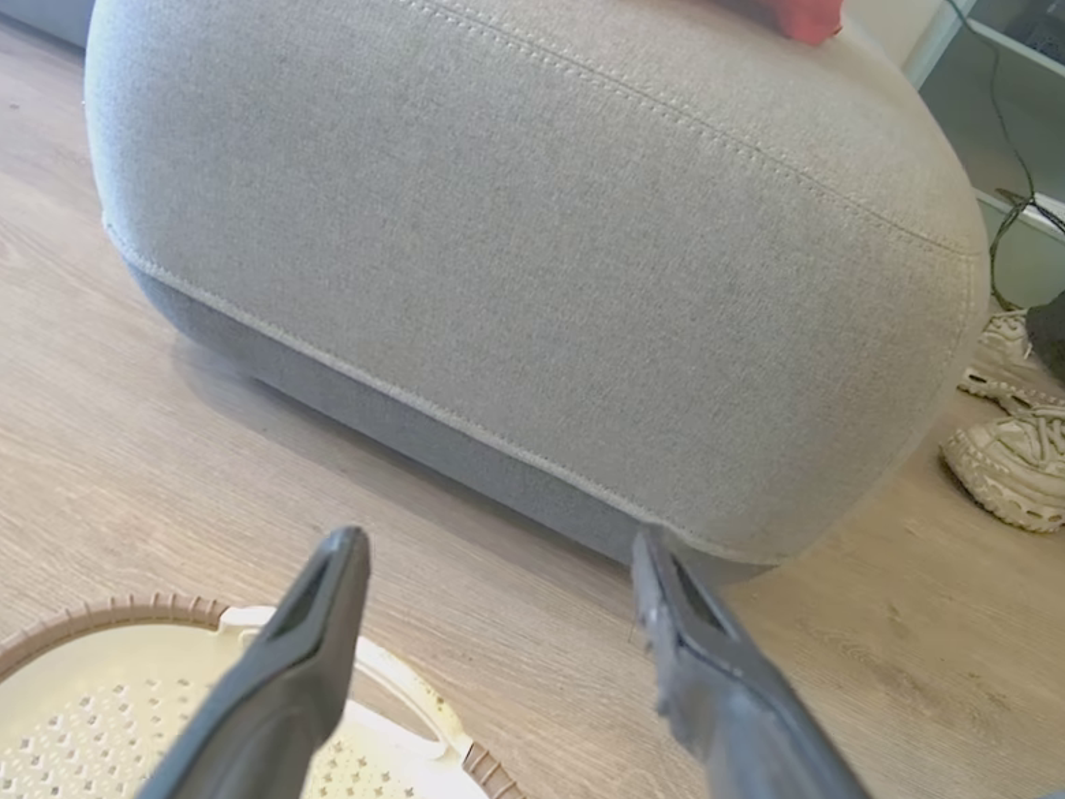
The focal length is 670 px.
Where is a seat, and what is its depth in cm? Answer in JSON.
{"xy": [541, 238], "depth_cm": 36.7}
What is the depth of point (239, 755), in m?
0.068
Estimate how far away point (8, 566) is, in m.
0.414
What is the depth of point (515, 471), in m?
0.474
